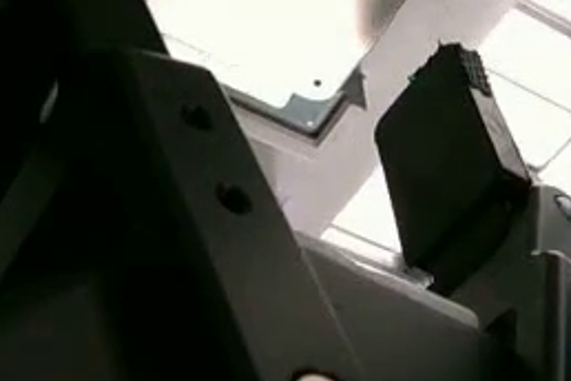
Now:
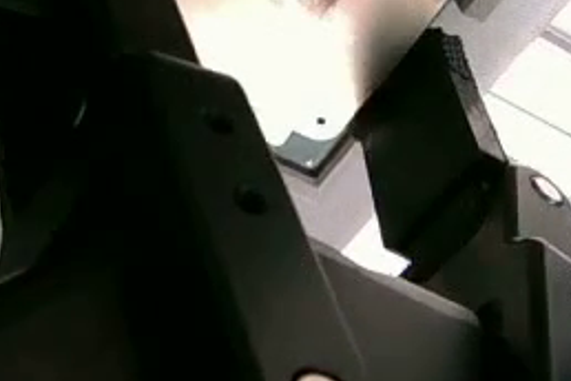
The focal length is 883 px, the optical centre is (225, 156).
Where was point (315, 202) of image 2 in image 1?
[315, 160]
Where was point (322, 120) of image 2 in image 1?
[318, 82]
